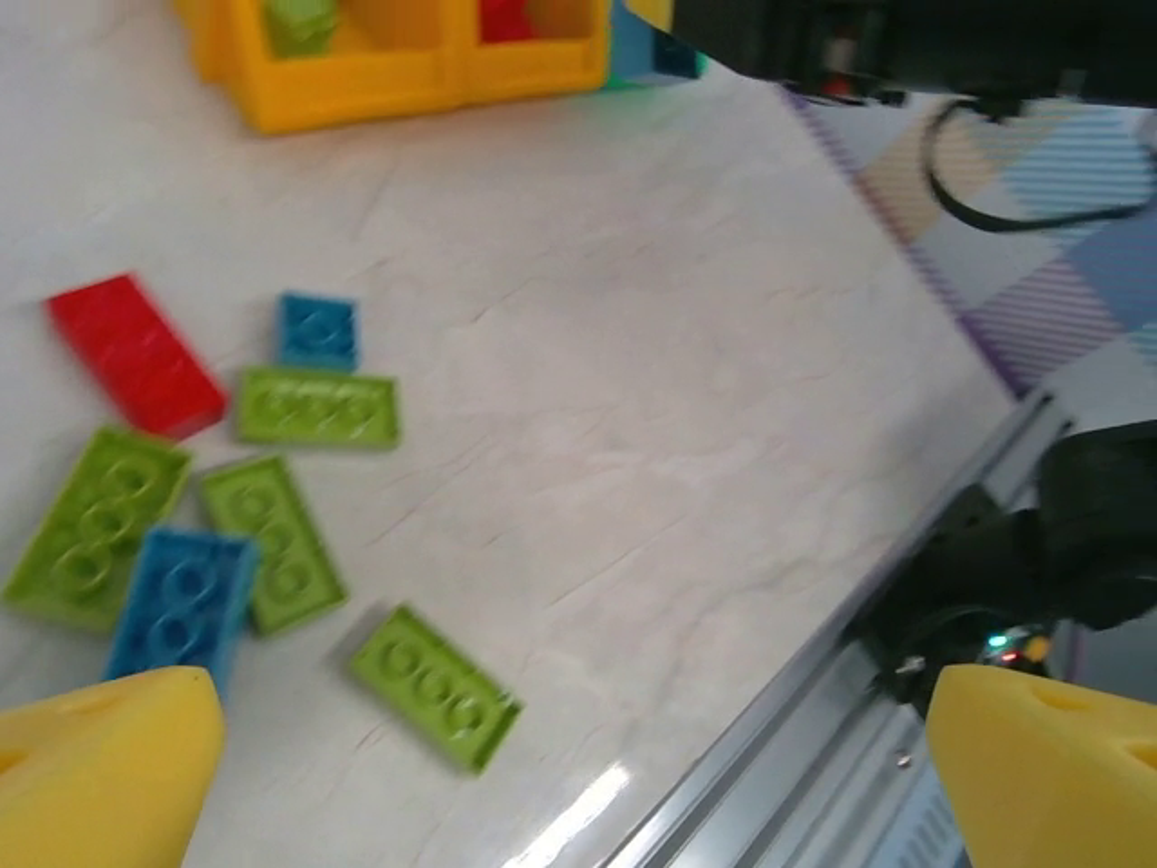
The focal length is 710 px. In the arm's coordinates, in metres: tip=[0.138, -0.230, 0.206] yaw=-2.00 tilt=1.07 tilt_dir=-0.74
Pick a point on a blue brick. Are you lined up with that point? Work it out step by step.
Blue brick: pixel (183, 619)
Spot straight below the gripper: (297, 800)
Gap right in the image ≈ -0.048 m
Gap up in the image ≈ 0.048 m
Image right, in the arm's axes = (cos(yaw), sin(yaw)) = (cos(-2.00), sin(-2.00)) = (-0.416, -0.909)
Image up, in the arm's axes = (-sin(yaw), cos(yaw)) = (0.909, -0.416)
Move = gap right × image right + gap up × image up = -0.048 × (-0.416, -0.909) + 0.048 × (0.909, -0.416) = (0.064, 0.024) m
Target = tip + move = (0.138, -0.230) + (0.064, 0.024) = (0.202, -0.206) m
Length of the move = √(0.064² + 0.024²) = 0.068 m
Lined up (within 0.02 m)? 0.068 ≥ 0.02, so no
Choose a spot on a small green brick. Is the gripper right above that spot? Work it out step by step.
Small green brick: pixel (69, 579)
Spot straight below the gripper: (297, 800)
Gap right in the image ≈ -0.083 m
Gap up in the image ≈ 0.058 m
Image right, in the arm's axes = (cos(yaw), sin(yaw)) = (cos(-2.00), sin(-2.00)) = (-0.416, -0.909)
Image up, in the arm's axes = (-sin(yaw), cos(yaw)) = (0.909, -0.416)
Move = gap right × image right + gap up × image up = -0.083 × (-0.416, -0.909) + 0.058 × (0.909, -0.416) = (0.087, 0.051) m
Target = tip + move = (0.138, -0.230) + (0.087, 0.051) = (0.225, -0.179) m
Length of the move = √(0.087² + 0.051²) = 0.101 m
Lined up (within 0.02 m)? 0.101 ≥ 0.02, so no
